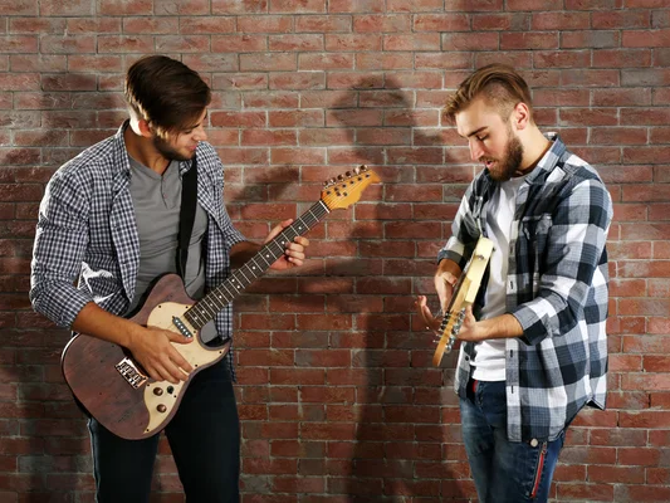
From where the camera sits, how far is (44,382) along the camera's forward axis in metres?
3.53

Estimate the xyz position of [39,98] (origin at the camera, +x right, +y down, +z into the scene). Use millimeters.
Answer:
(-1390, -719, 3420)

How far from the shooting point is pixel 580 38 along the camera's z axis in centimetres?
324

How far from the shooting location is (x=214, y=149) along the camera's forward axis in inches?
121

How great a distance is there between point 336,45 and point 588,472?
2.30 meters

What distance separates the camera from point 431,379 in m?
3.43

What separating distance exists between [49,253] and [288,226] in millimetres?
823

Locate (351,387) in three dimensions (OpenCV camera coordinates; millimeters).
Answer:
(78, 648, 3451)

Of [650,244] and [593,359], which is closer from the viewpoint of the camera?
[593,359]

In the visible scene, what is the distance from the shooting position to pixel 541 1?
10.6 ft

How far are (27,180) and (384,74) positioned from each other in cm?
176

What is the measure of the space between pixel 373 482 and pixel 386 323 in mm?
774

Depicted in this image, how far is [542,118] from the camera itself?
3.28 metres

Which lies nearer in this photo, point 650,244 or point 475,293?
point 475,293

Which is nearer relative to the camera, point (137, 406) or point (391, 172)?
point (137, 406)

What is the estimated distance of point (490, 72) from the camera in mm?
2288

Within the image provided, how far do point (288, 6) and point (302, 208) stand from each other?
0.92 m

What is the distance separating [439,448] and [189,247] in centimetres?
165

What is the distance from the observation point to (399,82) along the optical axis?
3312 millimetres

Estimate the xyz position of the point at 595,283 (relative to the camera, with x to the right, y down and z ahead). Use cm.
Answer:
(81, 10, 225)

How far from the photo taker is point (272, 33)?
3.33 meters
